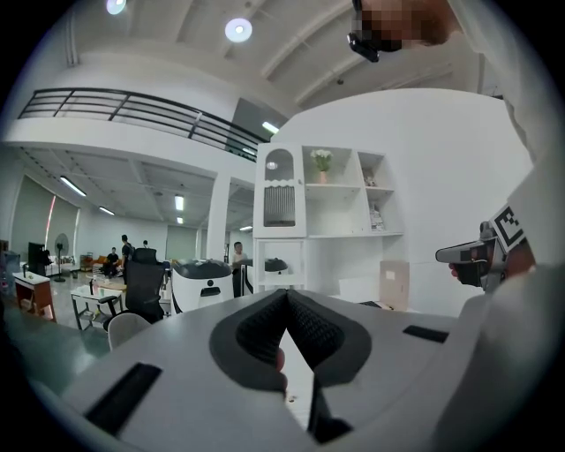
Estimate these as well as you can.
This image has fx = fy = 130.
How far does the surface at <375, 117> lie from the point of view of this shot?
976 mm

Find the distance between the surface at <280, 187> and the camera.
772 mm

What is the distance between the camera and the surface at <378, 284>?
858 mm

Now find how far the surface at <304, 213> is from the surface at <222, 137>.
2537 mm

Could you check which is nearer to the camera, the surface at <304, 213> or the surface at <369, 166>?
The surface at <304, 213>

Compared with the surface at <342, 141>, is the surface at <222, 137> farther from the camera?
Yes

I'm wondering how far the surface at <375, 117> is from the surface at <369, 166>.
617 mm

